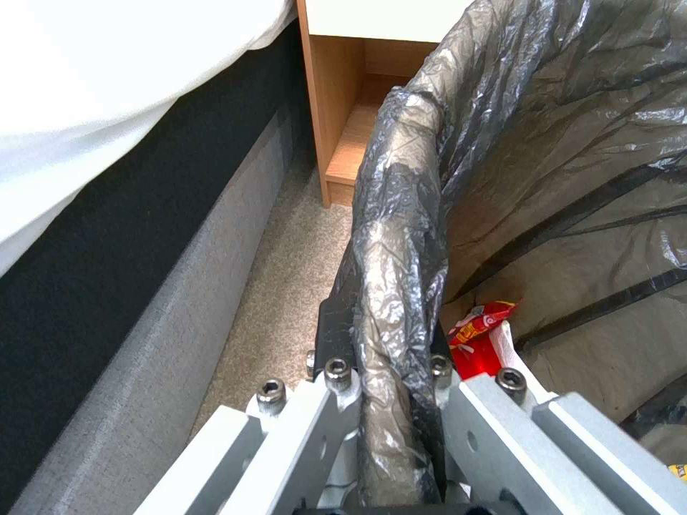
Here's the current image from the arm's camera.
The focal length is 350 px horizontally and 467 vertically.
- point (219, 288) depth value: 539 mm.
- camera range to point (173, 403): 456 mm.
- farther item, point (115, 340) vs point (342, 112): Point (342, 112).
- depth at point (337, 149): 741 mm.
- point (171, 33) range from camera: 341 mm.
